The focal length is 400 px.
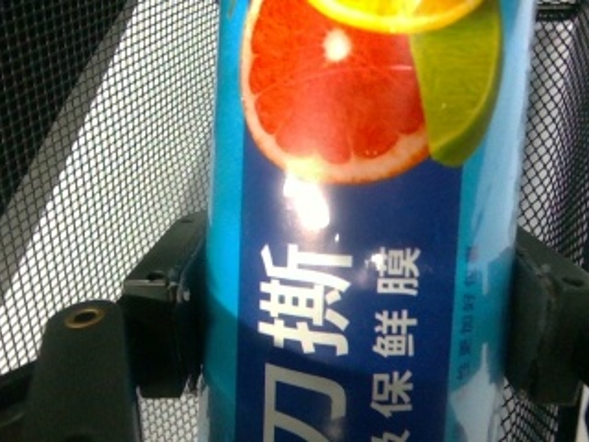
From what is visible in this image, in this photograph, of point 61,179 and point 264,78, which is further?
point 61,179

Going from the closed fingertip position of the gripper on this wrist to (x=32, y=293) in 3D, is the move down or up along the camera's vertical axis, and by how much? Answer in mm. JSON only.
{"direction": "down", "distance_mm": 34}

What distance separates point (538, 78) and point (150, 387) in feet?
0.57

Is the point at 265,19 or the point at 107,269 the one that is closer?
the point at 265,19

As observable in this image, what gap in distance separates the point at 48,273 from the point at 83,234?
0.097ft

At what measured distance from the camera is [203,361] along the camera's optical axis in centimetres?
6.4

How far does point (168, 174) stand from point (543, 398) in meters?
0.19

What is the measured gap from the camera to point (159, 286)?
0.203 ft

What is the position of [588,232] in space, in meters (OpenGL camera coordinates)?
(0.066, -0.003, -0.088)

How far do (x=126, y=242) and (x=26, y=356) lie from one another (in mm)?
83

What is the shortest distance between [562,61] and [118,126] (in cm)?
22.2

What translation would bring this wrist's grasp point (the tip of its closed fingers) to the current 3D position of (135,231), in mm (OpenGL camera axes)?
(-95, 1, -100)

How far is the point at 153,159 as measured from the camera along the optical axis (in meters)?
0.22

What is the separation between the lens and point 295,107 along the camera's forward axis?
0.161 ft

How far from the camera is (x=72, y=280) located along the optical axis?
219 mm

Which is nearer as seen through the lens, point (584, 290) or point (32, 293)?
point (584, 290)

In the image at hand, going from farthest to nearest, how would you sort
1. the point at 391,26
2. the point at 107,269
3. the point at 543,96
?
the point at 107,269 → the point at 543,96 → the point at 391,26

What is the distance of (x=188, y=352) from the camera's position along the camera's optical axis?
0.220ft

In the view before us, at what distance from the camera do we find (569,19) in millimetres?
156

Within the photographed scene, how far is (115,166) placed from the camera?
0.746 feet

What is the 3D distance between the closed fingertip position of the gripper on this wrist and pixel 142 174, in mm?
146

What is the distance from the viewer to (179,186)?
0.21m

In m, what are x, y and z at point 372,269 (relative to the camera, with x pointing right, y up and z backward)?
(0.009, -0.006, -0.048)

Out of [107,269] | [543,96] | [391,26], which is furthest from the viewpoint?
[107,269]

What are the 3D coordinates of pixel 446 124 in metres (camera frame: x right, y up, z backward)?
(0.018, 0.011, -0.047)

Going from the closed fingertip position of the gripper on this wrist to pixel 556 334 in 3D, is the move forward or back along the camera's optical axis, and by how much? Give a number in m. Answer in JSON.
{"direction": "back", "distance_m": 0.050}

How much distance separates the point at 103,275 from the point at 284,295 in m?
0.19
